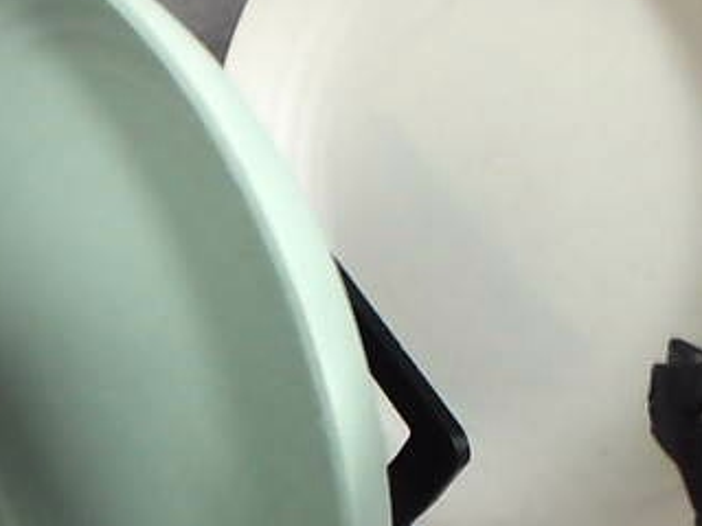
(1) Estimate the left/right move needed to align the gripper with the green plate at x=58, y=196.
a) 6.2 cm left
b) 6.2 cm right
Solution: a) 6.2 cm left
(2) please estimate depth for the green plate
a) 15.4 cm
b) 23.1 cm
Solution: b) 23.1 cm
